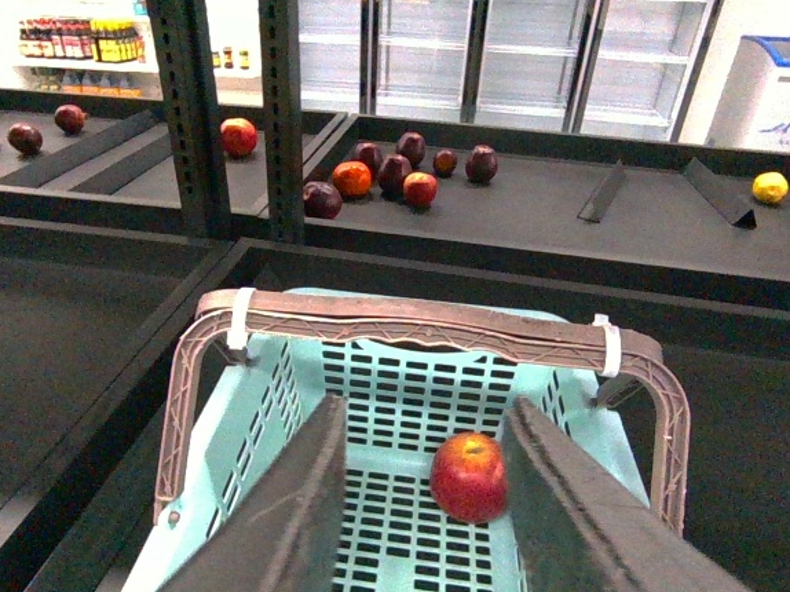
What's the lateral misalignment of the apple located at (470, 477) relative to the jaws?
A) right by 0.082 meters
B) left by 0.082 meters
A

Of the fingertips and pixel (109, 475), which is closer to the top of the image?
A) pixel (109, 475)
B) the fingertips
B

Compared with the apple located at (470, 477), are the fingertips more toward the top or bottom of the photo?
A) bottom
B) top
B

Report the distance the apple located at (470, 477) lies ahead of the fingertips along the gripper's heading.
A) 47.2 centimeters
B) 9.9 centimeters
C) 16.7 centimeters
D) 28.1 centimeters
D

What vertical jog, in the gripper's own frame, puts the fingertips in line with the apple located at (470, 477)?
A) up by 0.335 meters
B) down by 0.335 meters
B

